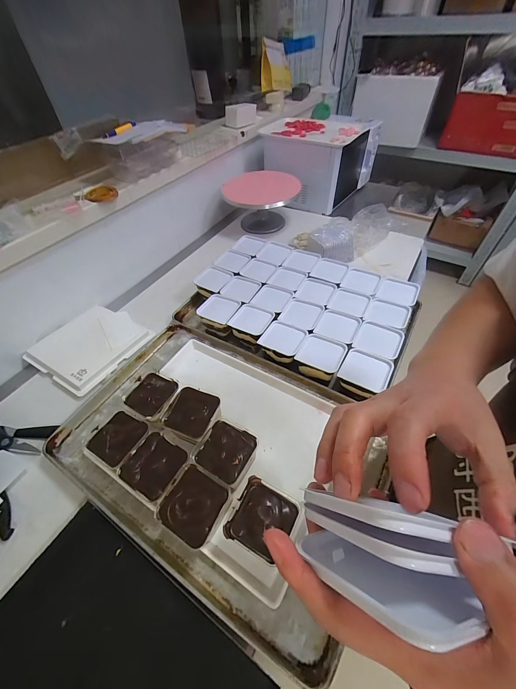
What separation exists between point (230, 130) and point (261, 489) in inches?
46.01

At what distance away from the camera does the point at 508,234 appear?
178.7 centimetres

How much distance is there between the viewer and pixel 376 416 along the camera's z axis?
0.588ft

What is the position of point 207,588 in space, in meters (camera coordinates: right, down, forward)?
(-0.075, 0.361, 0.416)

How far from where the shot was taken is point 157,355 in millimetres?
711

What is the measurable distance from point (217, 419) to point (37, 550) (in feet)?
1.214

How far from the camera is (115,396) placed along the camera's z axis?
2.101 ft

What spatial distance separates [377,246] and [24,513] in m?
1.212

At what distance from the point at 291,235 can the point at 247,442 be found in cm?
91.4

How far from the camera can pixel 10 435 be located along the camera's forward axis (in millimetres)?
611

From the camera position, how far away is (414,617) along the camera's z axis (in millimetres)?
127

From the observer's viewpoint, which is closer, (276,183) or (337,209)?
(276,183)

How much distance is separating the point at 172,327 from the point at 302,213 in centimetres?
81.8

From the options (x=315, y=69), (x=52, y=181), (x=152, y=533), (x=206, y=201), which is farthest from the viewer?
(x=315, y=69)

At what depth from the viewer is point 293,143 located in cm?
105.6

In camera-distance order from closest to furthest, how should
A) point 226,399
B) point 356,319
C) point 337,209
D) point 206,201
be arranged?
point 226,399 → point 356,319 → point 206,201 → point 337,209

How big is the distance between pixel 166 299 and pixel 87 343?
0.824 ft

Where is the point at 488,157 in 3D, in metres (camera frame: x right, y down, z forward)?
(1.285, -1.042, 1.561)

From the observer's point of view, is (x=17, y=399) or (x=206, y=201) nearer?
(x=17, y=399)

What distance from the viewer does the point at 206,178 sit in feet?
3.406

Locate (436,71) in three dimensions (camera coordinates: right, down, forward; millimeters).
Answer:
(930, -1418, 1454)

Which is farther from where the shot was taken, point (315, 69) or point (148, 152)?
point (315, 69)

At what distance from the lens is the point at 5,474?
54.9 centimetres
